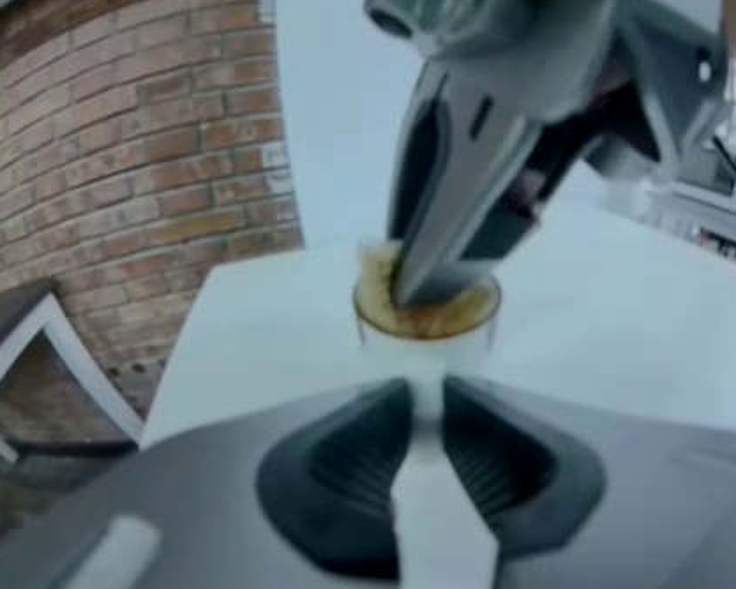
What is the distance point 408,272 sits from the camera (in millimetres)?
116

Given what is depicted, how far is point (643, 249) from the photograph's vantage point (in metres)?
0.290

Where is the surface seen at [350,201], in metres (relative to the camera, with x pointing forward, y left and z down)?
(0.398, 0.030, -0.143)

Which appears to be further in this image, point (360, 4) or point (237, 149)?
point (237, 149)

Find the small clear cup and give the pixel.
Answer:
[428,323]

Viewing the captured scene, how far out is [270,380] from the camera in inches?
8.41

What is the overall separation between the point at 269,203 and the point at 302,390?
18.10 inches

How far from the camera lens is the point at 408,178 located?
0.125 meters

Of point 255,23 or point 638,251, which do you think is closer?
point 638,251

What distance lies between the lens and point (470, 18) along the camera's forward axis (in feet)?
0.148

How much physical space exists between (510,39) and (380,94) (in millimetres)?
350

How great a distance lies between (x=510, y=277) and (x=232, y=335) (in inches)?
12.34

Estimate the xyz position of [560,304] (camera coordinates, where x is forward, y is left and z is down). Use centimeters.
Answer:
(23.8, -20.1, 1.7)

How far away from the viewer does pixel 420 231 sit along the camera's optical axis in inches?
4.19

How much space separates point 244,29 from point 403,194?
558mm

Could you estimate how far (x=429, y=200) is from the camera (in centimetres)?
10.0

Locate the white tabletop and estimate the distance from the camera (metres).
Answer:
(646, 327), 0.182 metres

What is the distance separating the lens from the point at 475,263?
0.103 m
